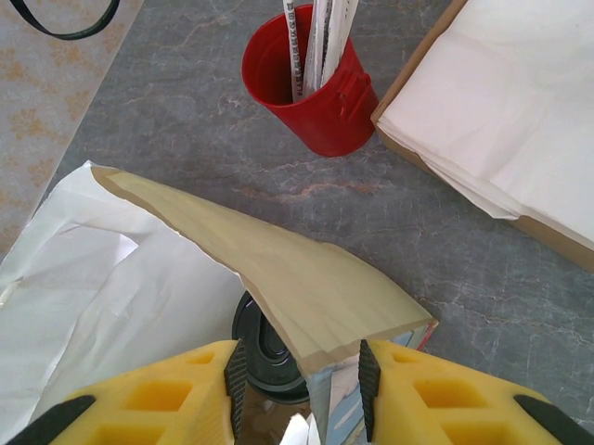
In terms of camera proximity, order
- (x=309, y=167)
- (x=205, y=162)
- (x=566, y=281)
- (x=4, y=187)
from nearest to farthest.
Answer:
1. (x=566, y=281)
2. (x=309, y=167)
3. (x=205, y=162)
4. (x=4, y=187)

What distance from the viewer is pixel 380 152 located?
36.8 centimetres

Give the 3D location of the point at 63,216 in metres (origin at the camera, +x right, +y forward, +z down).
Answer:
(-0.096, 0.145, -0.001)

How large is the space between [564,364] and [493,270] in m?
0.083

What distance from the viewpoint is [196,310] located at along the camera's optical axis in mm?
241

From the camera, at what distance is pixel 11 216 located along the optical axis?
662 millimetres

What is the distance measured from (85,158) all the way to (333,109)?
0.465 metres

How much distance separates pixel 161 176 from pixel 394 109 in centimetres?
32.7

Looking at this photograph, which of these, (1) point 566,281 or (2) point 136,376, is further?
(1) point 566,281

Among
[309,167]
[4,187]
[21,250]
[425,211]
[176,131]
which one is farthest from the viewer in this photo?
[4,187]

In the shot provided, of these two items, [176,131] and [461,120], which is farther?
[176,131]

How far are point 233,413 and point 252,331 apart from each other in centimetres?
17.0

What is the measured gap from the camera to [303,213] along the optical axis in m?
0.391

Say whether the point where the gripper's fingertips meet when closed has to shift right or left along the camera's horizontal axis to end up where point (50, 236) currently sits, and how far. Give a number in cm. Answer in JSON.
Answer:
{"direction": "left", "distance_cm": 10.3}

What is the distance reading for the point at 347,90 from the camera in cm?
29.2

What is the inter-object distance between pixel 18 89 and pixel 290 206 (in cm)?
52.9

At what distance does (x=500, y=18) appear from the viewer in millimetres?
304

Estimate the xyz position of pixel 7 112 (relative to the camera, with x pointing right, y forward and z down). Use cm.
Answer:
(-48.3, 59.3, -17.6)

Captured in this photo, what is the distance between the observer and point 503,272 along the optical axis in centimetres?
30.0

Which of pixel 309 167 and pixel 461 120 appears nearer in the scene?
pixel 461 120

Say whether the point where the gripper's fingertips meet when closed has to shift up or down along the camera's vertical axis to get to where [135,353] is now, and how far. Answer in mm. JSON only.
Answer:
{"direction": "down", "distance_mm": 46}

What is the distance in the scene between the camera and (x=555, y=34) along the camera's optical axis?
28.3 centimetres

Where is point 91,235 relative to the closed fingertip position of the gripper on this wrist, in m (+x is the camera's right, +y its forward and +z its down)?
(-0.095, 0.070, -0.028)

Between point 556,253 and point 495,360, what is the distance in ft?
0.323

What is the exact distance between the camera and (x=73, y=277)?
0.170 meters

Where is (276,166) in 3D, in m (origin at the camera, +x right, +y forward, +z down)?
(-0.028, 0.419, -0.061)

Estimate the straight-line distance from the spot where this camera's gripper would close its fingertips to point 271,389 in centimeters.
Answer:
15.5
